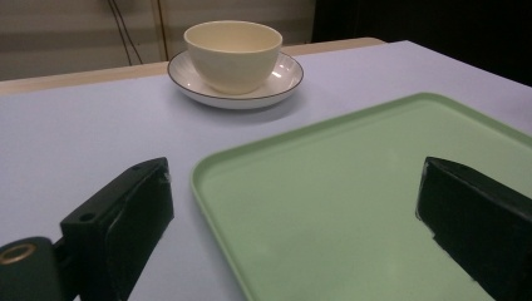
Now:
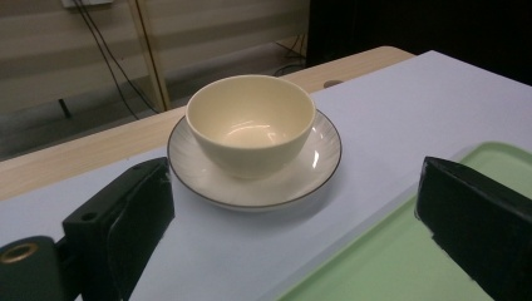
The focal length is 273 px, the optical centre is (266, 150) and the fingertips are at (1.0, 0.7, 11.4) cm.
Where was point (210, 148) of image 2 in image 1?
[201, 58]
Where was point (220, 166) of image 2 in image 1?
[208, 79]
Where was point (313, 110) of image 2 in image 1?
[279, 40]
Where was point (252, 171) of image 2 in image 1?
[232, 83]
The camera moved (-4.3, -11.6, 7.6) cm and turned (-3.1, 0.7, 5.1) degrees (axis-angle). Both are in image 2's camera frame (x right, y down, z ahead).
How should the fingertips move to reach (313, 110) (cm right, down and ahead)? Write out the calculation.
Same point in image 1: (279, 40)
Lens distortion: small
With the camera's turn undone = (279, 40) rotated by (3.1, -0.7, -5.1) degrees = (265, 22)
Parallax in y = 22 - 110 = -88 px
Pixels from centre = 22 - 150 = -128 px
Depth = (focal length * move down - pixels from centre * move ahead) / parallax = (273 * (-11.6) - (-128) * 7.6) / (-88) = (-3166.8 - (-972.8)) / (-88) = -2194 / (-88) = 24.9 cm
Right of the camera = (x - centre x) * depth / focal length = (313 - 266) * 24.9 / 273 = 4.3 cm
Down from the camera = (y - centre y) * depth / focal length = (110 - 150) * 24.9 / 273 = -3.6 cm
From the fingertips = (right, down, depth) - fingertips = (4.3, -3.6, 24.9) - (1.0, 0.7, 11.4) = (3.3, -4.3, 13.5) cm
Would the fingertips close on that exact spot? no
